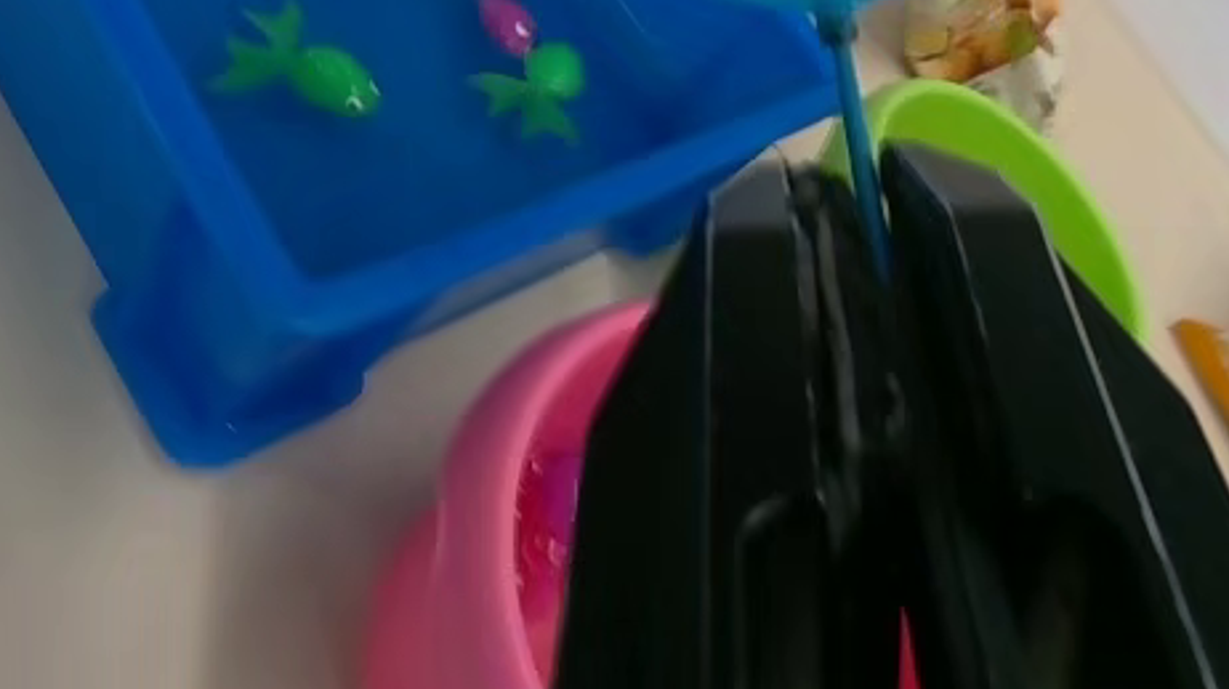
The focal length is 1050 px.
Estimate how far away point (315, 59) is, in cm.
27.2
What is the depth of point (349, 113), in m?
0.28
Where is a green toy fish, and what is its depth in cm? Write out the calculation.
Pixel: (554, 70)
Opposite edges: (471, 81), (574, 94)
Apparent size = √((574 − 471)² + (94 − 81)²) = 104 px
Physical size ≈ 3.2 cm
Depth = focal length × physical size ÷ apparent size = 1050 × 3.2 ÷ 104 = 32.3 cm
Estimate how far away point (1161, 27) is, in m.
0.74
